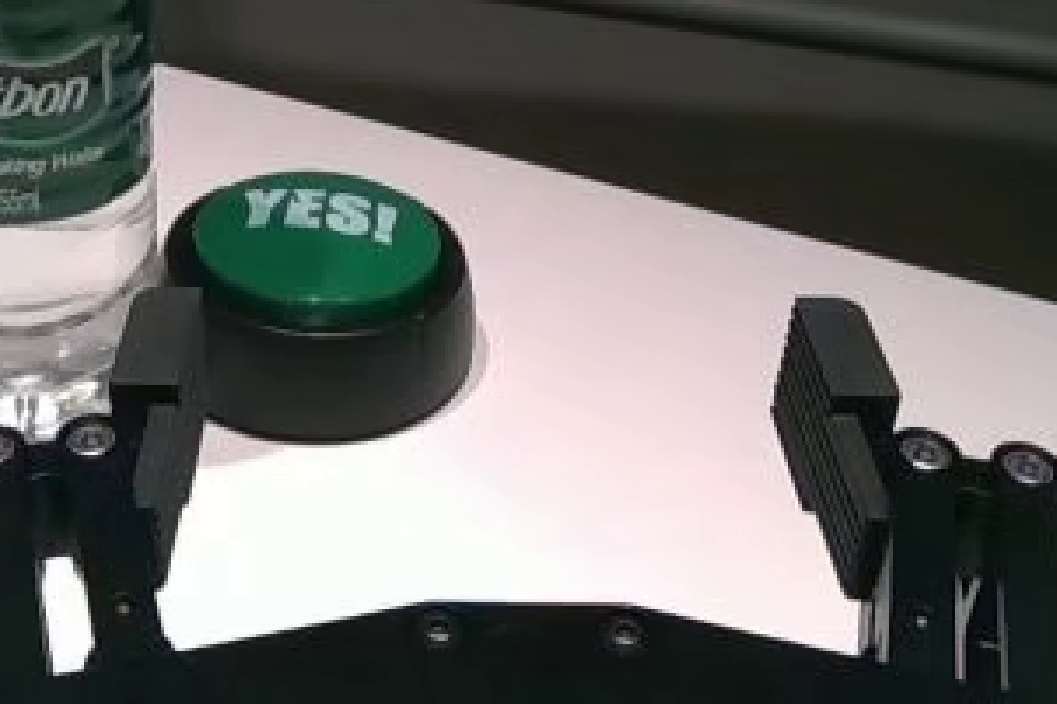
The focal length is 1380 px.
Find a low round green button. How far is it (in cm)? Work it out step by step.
Position in the image: (313, 250)
Edge pixels: (197, 250), (439, 250)
Apparent size = 439 - 197 = 242 px
Physical size ≈ 5.8 cm
Distance = focal length × physical size / apparent size = 1380 × 5.8 / 242 = 33.1 cm
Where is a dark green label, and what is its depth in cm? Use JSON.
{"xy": [1, 96], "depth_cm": 26.2}
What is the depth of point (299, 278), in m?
0.321
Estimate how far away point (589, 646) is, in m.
0.110
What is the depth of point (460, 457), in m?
0.323
